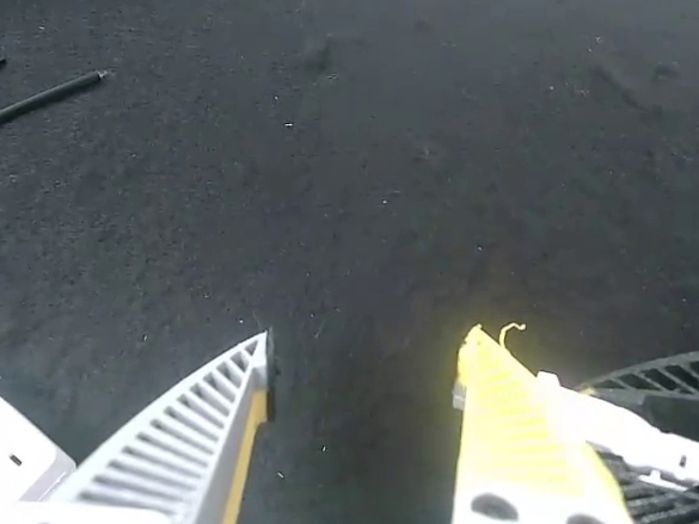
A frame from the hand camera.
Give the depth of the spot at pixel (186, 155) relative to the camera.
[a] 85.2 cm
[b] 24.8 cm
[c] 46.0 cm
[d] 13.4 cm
b
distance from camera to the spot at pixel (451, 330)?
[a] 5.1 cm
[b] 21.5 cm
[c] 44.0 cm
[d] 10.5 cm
b
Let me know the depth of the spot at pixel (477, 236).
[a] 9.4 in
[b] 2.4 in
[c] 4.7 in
a
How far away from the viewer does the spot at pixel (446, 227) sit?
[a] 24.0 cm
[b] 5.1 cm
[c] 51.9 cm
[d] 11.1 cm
a
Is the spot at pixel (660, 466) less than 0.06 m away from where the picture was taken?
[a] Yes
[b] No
b
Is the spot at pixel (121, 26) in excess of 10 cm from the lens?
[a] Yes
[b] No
a
